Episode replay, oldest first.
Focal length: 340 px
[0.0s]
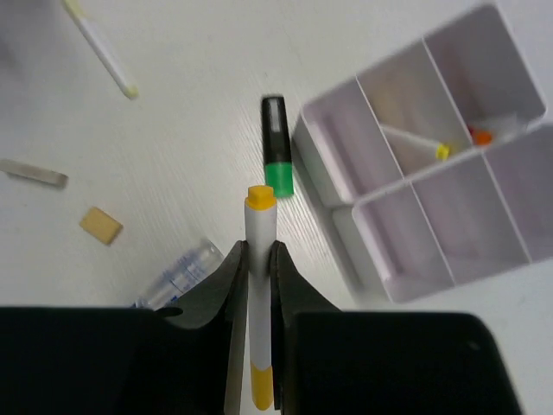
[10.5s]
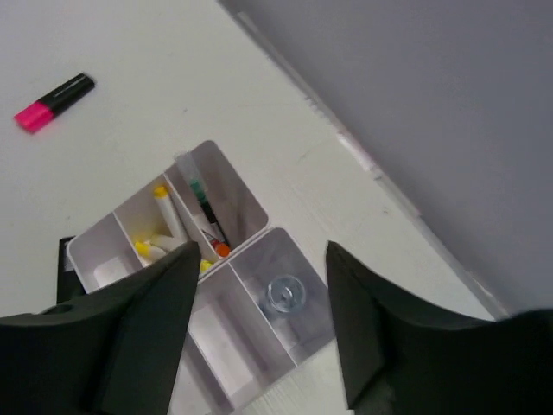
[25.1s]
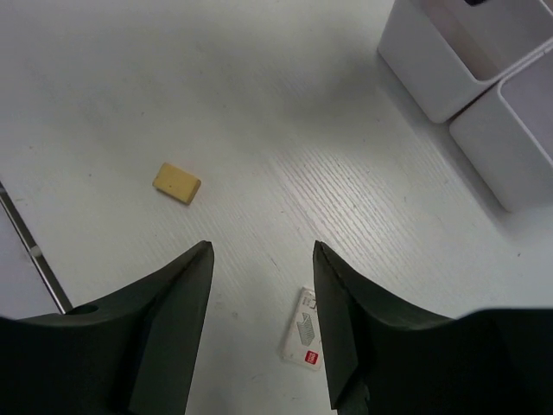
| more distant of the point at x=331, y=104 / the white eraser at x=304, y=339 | The point at x=331, y=104 |
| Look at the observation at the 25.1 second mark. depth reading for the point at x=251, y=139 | 289 mm |
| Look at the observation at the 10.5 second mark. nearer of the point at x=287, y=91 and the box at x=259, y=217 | The box at x=259, y=217 |
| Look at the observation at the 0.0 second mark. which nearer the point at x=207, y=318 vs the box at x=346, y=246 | The point at x=207, y=318 |
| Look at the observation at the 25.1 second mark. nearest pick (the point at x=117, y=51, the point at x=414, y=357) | The point at x=414, y=357 |
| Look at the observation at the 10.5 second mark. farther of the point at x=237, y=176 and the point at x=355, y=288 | The point at x=237, y=176 |
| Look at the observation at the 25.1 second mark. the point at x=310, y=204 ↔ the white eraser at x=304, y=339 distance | 105 mm |
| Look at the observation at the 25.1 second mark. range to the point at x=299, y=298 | 270 mm |
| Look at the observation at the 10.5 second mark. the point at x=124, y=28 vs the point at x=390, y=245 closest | The point at x=390, y=245 |
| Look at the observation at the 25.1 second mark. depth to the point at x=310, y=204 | 280 mm |
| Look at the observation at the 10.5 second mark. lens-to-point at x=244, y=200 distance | 291 mm |
